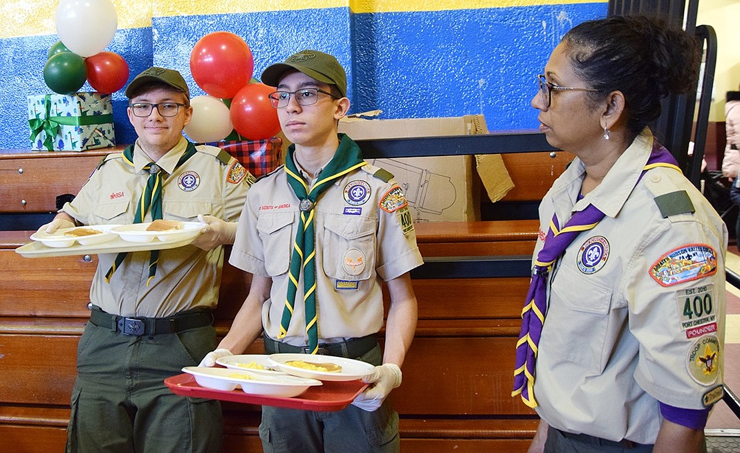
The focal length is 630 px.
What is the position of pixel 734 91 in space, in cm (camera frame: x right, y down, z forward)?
(308, -114, 531)

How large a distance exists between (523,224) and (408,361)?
2.41ft

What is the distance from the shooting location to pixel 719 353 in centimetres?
122

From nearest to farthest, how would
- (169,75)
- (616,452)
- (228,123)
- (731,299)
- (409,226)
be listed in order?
(616,452)
(409,226)
(169,75)
(228,123)
(731,299)

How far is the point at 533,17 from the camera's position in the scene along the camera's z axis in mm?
3898

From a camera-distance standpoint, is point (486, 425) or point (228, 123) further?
point (228, 123)

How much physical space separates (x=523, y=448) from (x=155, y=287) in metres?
1.48

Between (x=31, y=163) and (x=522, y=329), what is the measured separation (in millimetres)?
2651

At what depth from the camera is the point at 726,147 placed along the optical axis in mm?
5168

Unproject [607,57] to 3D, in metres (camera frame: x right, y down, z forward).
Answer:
(0.50, -0.36, 1.33)

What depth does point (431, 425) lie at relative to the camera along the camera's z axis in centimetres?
239

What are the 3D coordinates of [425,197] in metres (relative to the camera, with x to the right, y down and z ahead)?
(0.26, -0.14, 2.96)

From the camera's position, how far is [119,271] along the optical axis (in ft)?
7.38

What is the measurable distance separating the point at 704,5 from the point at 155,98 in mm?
5602

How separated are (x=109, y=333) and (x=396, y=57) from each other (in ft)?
8.34

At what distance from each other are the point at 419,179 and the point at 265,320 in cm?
127

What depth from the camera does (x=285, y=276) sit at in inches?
75.0

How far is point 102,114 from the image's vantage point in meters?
3.52

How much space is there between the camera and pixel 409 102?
403 cm

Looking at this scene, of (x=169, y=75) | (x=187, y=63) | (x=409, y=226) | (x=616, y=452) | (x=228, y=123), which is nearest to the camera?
(x=616, y=452)

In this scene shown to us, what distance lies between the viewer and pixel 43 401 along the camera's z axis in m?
2.65

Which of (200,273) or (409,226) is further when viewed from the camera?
(200,273)

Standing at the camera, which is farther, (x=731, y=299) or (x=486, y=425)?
(x=731, y=299)
